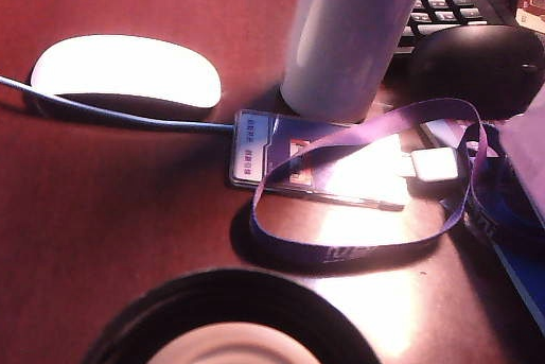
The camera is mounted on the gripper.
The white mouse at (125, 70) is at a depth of 29.6 centimeters.
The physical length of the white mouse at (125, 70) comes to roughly 11.4 centimeters.
